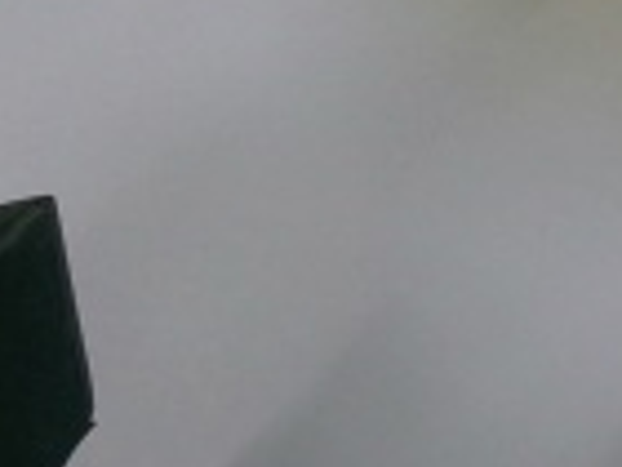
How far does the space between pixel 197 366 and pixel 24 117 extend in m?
0.053

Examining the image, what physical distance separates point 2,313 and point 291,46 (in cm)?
8.5

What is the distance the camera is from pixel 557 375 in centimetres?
12.0

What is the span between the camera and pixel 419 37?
5.99 inches

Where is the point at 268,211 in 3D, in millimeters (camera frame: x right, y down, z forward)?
(-5, -3, 141)

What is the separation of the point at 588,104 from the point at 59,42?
0.086 meters

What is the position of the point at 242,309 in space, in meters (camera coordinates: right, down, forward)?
(-0.009, 0.010, 0.134)

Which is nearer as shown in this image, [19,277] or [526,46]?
[19,277]

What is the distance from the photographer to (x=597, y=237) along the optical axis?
0.129 meters

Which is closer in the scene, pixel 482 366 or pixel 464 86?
pixel 482 366

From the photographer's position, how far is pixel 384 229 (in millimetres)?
136

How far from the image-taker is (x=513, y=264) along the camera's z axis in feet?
0.424

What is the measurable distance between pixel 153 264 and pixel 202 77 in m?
0.033

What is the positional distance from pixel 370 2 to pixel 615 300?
6.5 centimetres

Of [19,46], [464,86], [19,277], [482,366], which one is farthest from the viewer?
[19,46]

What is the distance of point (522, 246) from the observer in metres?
0.130

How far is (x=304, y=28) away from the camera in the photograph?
15.7 centimetres

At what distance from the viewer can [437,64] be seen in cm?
14.9

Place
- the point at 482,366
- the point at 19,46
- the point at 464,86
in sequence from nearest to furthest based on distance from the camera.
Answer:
the point at 482,366
the point at 464,86
the point at 19,46

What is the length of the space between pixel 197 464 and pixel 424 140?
0.184 feet

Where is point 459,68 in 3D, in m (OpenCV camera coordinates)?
(0.023, -0.025, 0.148)

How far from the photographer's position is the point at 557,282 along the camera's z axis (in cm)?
12.7

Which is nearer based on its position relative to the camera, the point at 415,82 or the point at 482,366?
the point at 482,366
